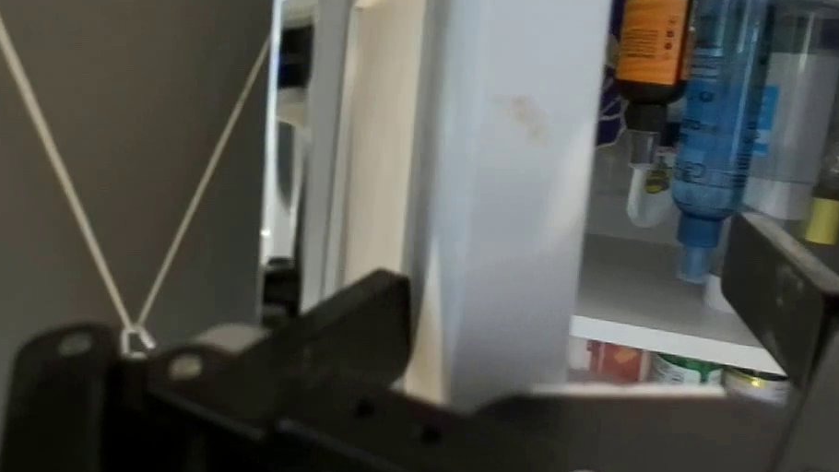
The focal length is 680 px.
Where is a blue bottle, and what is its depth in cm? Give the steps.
Position in the image: (736, 5)
Endpoints: (681, 126), (754, 138)
Apparent size = √((754 - 681)² + (138 - 126)²) = 74 px
Actual size ≈ 4.8 cm
Distance = focal length · actual size / apparent size = 680 · 4.8 / 74 = 44.1 cm
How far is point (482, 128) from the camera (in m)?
0.116
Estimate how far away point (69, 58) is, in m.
0.285
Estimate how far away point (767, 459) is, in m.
0.083
